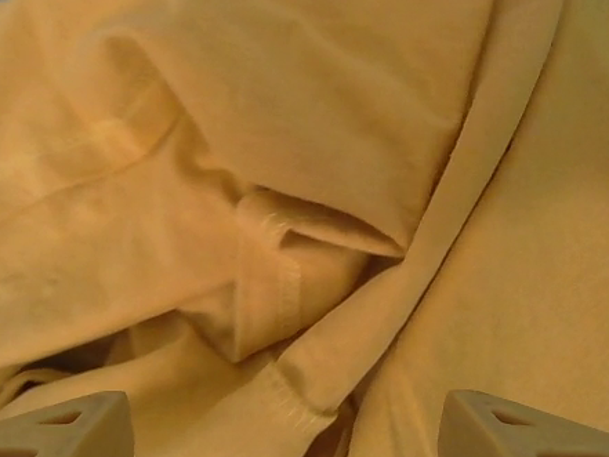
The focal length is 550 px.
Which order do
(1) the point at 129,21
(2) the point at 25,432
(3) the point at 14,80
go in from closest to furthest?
(2) the point at 25,432
(1) the point at 129,21
(3) the point at 14,80

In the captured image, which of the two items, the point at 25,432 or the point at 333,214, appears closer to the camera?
the point at 25,432

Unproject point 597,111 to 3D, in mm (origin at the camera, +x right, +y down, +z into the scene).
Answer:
(91, -36, 171)

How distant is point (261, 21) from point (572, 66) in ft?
0.321

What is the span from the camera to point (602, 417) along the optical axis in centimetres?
16.2

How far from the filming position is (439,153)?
171 millimetres

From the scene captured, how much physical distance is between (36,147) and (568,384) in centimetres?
19.3

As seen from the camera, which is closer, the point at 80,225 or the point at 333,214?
the point at 333,214

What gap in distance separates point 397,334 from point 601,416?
0.206 ft

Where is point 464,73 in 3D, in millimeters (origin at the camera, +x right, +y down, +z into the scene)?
(50, -49, 172)

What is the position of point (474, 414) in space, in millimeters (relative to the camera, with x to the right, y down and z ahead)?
(25, 28, 81)

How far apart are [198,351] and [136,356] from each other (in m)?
0.024

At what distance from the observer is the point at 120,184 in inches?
7.66

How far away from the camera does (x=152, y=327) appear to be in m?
0.193

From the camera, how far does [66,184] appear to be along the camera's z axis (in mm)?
196

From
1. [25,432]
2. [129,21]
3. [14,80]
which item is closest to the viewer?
[25,432]

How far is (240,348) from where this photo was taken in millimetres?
175

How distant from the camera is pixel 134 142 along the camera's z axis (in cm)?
18.6

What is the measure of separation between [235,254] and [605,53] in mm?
133

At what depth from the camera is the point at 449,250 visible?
0.555ft

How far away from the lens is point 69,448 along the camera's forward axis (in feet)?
0.232

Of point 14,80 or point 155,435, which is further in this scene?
point 14,80

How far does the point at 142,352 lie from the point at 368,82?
11.8 cm
